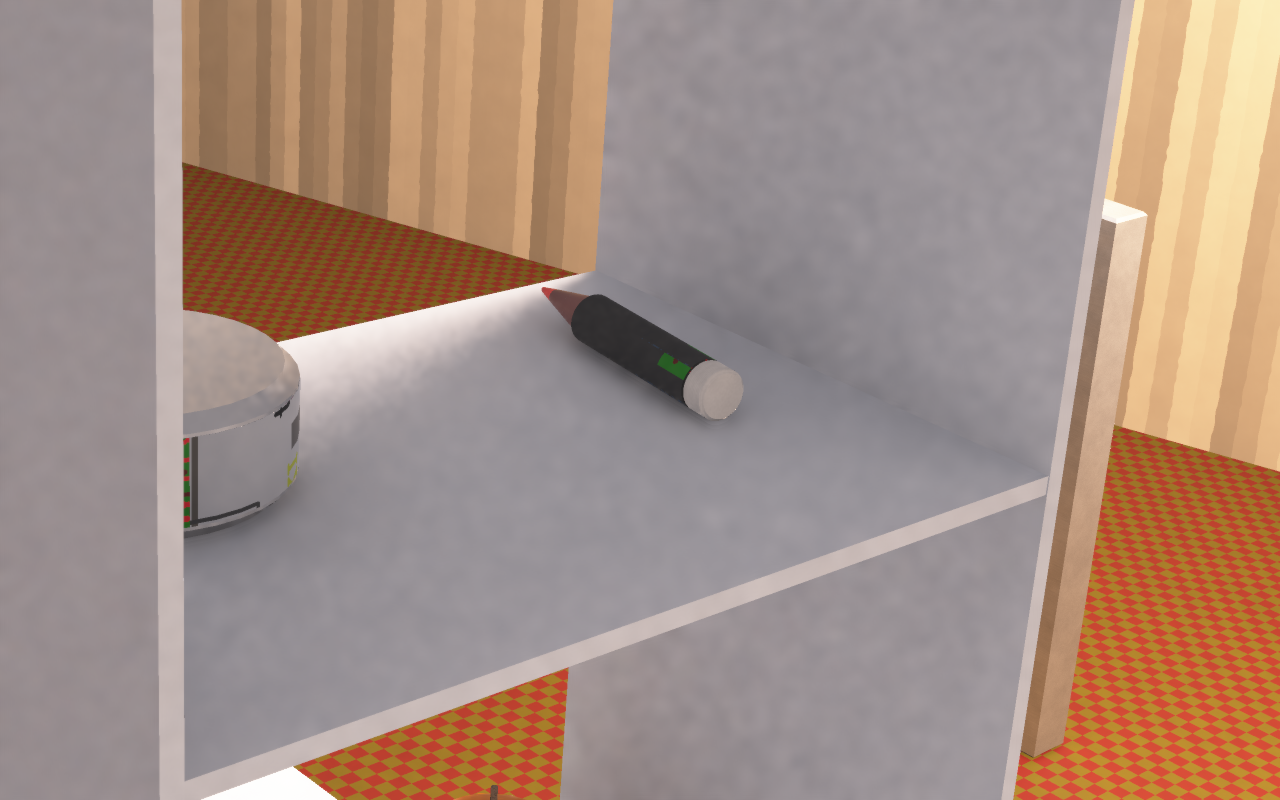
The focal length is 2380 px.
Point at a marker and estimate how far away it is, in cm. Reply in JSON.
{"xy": [651, 353], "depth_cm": 72.1}
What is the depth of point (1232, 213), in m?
3.83
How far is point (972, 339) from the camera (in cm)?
70.0
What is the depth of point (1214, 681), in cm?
323.2
